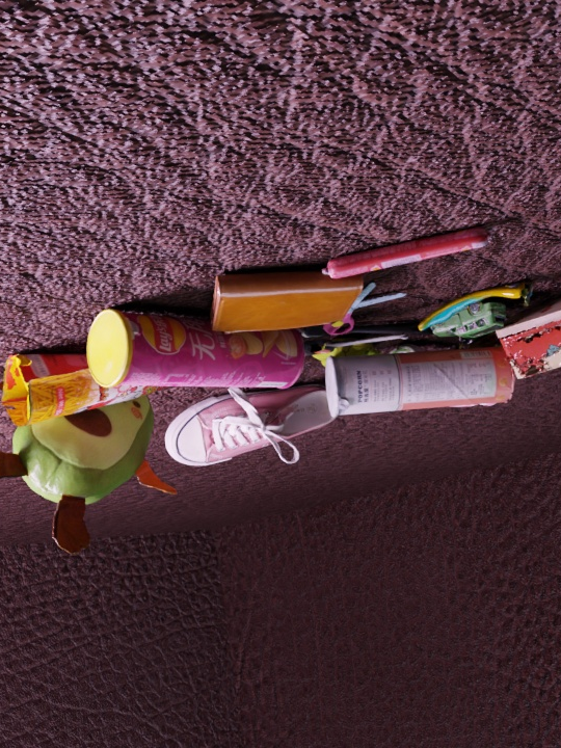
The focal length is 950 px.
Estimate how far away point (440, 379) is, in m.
1.238
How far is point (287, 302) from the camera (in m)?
0.874
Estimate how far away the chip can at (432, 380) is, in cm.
111.7
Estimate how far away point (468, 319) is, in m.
1.067
